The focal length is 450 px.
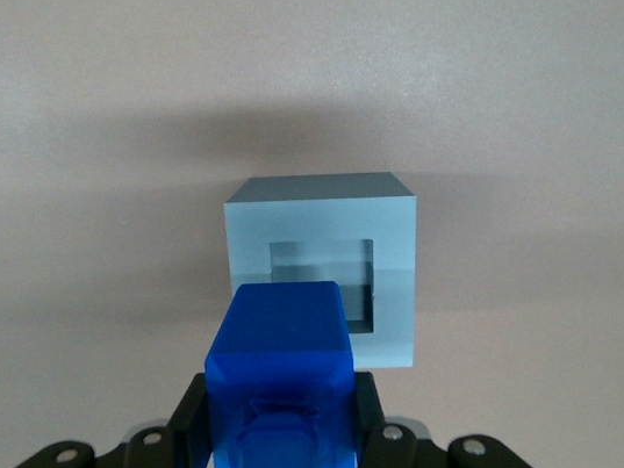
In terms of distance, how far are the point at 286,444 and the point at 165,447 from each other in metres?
0.035

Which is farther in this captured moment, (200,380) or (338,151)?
(338,151)

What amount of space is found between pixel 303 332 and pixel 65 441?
0.074m

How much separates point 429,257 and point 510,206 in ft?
0.203

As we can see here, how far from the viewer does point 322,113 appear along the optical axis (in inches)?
10.91

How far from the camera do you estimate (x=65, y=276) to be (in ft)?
1.010

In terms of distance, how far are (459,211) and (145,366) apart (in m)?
0.246

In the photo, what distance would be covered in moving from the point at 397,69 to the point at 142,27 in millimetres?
156

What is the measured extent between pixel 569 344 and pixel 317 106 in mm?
242

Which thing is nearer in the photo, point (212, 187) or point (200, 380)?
point (200, 380)

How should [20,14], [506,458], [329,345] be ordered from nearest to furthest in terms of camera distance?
[506,458], [329,345], [20,14]

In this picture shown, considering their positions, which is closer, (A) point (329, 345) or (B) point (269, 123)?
(A) point (329, 345)

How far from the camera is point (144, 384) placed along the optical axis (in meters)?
0.329

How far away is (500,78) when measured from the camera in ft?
0.887

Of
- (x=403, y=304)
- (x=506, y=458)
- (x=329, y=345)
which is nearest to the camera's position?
(x=506, y=458)

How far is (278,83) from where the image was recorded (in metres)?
0.273

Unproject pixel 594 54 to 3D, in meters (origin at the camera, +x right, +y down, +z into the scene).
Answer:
(0.171, -0.109, 0.266)

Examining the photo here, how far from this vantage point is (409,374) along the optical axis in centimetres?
32.4

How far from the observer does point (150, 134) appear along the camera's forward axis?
0.926 feet

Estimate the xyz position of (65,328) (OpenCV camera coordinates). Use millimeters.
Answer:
(-175, 67, 318)

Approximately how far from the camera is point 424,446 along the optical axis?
0.108 m

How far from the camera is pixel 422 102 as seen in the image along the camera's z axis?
0.275 meters

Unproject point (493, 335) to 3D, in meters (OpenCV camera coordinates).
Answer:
(0.128, 0.071, 0.314)
